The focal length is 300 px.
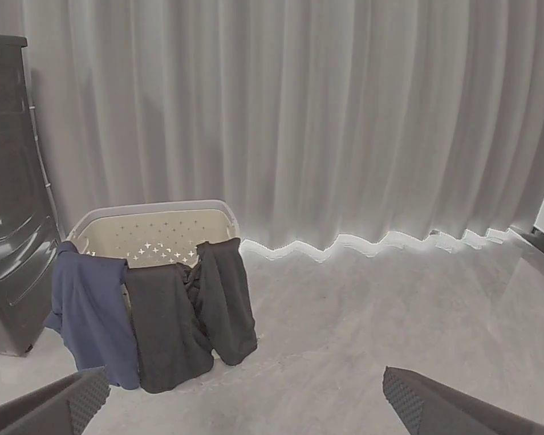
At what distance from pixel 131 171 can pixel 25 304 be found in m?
0.586

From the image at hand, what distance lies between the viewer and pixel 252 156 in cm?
105.5

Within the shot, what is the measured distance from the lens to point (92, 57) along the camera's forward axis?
763 millimetres

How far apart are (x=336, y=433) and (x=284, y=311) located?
1.343ft

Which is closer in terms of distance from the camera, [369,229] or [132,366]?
[132,366]

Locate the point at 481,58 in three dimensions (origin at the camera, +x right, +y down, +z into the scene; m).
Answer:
(0.854, -0.631, 0.983)

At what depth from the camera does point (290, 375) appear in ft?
2.306

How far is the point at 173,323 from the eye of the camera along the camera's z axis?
21.90 inches

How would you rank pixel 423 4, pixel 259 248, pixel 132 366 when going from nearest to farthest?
pixel 132 366
pixel 423 4
pixel 259 248

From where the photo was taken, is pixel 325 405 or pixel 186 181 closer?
pixel 325 405

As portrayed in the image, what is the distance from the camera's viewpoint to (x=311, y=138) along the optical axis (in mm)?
1050

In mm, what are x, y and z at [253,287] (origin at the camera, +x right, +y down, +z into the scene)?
(-62, 244, 1017)

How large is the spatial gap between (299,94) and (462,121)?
70.2 centimetres

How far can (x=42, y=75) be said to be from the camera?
2.498 ft

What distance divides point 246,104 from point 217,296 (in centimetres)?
66.6

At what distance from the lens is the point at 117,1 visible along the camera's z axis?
754mm

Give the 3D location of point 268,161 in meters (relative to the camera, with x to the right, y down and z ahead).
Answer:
(-0.010, -0.203, 1.060)

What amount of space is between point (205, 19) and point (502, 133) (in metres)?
1.296

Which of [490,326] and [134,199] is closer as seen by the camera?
[490,326]

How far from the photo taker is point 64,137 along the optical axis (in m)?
0.896

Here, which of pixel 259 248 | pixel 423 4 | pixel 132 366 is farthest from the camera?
pixel 259 248

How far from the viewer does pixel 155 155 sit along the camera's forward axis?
1006 mm

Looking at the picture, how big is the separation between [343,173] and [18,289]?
111.8cm
